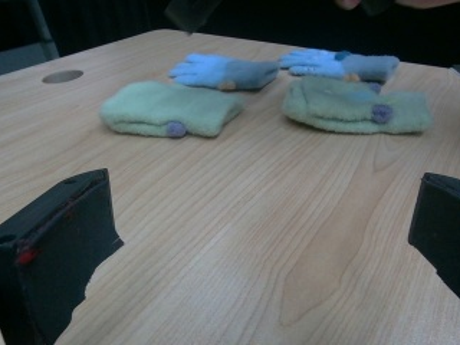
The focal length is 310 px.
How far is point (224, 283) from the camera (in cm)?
14.7
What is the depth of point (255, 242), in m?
0.166
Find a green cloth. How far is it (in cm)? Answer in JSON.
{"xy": [153, 107], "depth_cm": 26.4}
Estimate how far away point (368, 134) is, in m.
0.250
